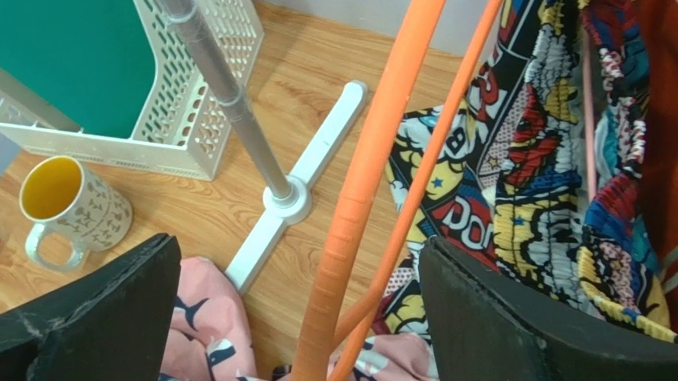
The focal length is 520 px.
To hide the mug, which half of the photo should you cover, the right or left? Answer in JSON.
Answer: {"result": "left"}
Compared with panning right, does panning the camera left carry more or less chance of the mug blocking the middle of the view? Answer in JSON.
Answer: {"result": "more"}
